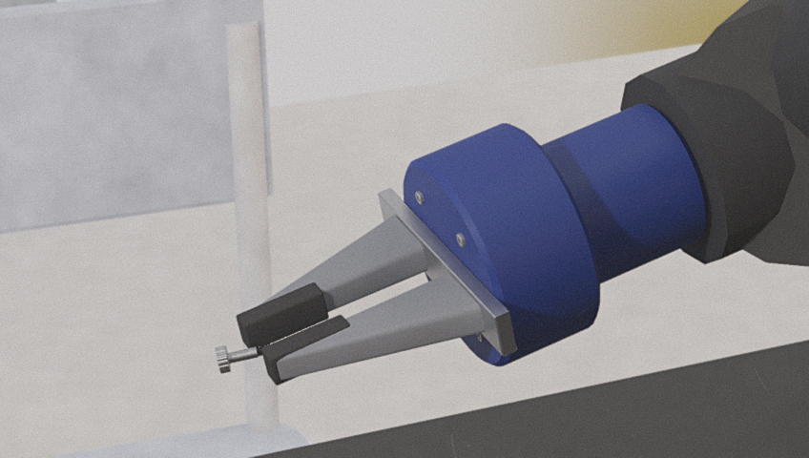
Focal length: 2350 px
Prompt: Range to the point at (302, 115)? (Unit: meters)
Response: 4.97

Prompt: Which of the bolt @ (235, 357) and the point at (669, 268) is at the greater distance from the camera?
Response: point at (669, 268)

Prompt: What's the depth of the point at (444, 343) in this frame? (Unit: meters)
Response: 3.59

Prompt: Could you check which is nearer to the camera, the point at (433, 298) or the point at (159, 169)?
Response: point at (433, 298)

